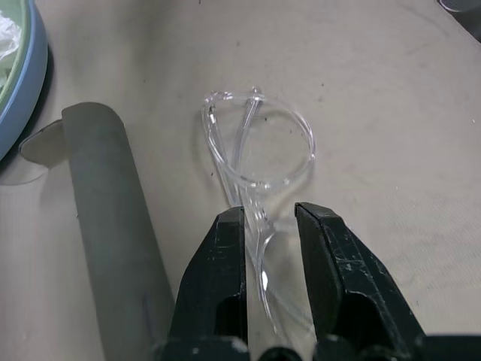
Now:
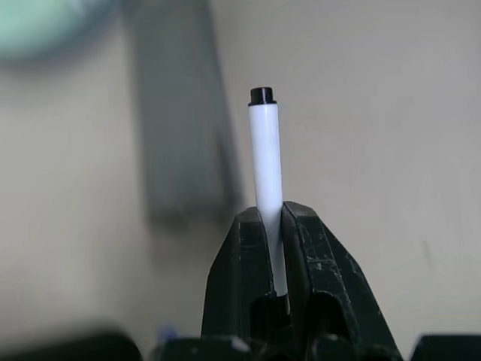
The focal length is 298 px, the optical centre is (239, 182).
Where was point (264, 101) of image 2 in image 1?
moved
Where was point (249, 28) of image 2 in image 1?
[190, 144]
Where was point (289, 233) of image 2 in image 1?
on the gripper
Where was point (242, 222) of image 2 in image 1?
on the gripper
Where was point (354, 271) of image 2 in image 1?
on the gripper
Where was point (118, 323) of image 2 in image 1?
out of view
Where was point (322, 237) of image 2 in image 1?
on the gripper
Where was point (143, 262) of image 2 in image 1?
out of view
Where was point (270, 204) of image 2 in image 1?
moved
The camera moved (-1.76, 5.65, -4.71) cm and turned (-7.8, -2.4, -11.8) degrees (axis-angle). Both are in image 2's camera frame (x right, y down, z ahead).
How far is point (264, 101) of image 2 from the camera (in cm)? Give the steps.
Match in image 1: it moved, so can't triangulate
Depth ≈ 8.9 cm
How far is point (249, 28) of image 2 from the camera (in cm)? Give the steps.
Match in image 1: (190, 144)
Lens distortion: small
Without the rotation = (190, 144) rotated by (7.8, 2.4, 11.8) degrees = (215, 94)
Shift in y = 94 - 28 = 66 px
Pixels from centre = 94 - 182 = -88 px
Depth = (focal length × move down - pixels from centre × move ahead) / shift = (298 × 5.65 - (-88) × (-4.71)) / 66 = (1683.7 - 414.48) / 66 = 1269.22 / 66 = 19.2 cm
